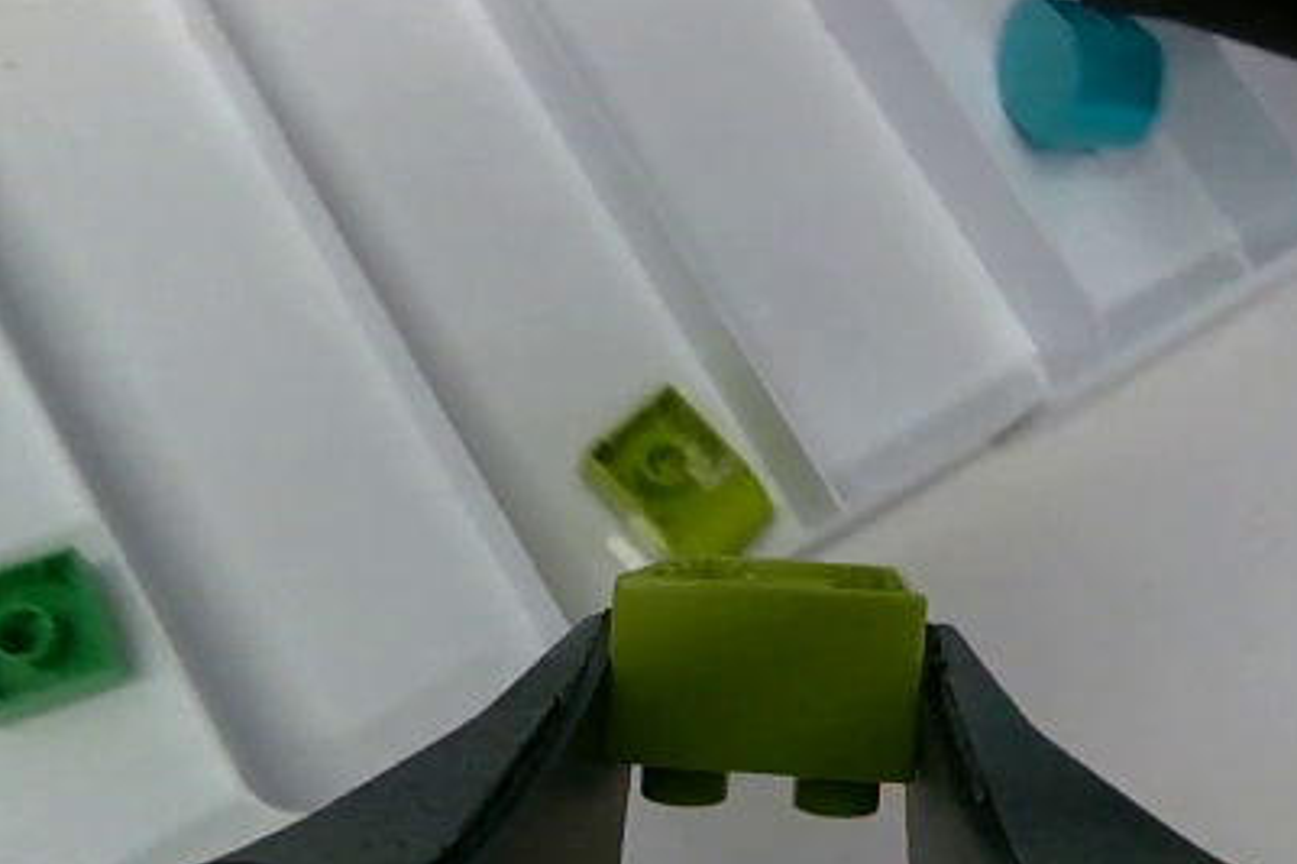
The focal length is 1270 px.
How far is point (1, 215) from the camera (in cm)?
33.1
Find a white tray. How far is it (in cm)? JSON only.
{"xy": [383, 111], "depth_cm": 37.0}
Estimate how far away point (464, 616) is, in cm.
33.6
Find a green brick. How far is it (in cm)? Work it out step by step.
Location: (30, 639)
Endpoints: (5, 567), (50, 709)
Size in pixels = √((50 - 5)² + (709 - 567)²) = 149 px
True size ≈ 3.5 cm
Distance = focal length × true size / size in pixels = 1270 × 3.5 / 149 = 29.8 cm
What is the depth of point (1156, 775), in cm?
38.4
